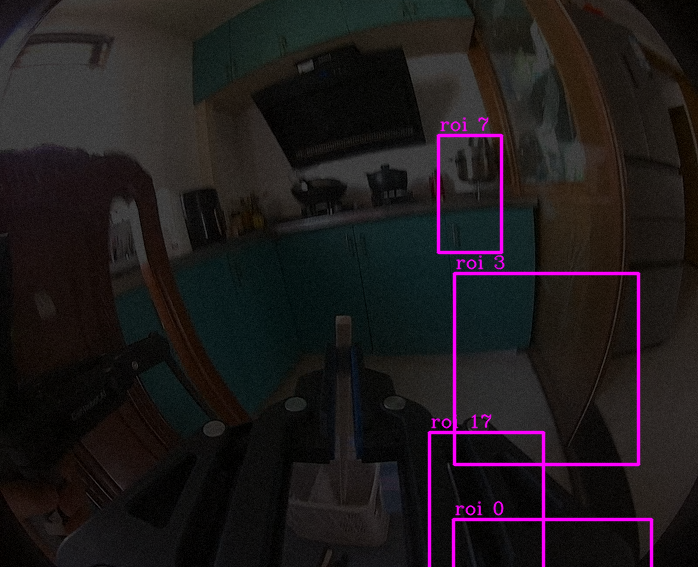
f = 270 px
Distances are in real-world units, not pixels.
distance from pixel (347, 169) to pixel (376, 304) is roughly 34.5in
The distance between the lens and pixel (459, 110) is 50.5in.
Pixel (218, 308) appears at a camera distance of 36.9in.
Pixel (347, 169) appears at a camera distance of 61.8in.
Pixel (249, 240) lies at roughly 44.8in from the camera.
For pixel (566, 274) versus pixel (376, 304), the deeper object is pixel (376, 304).
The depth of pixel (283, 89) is 46.2in.
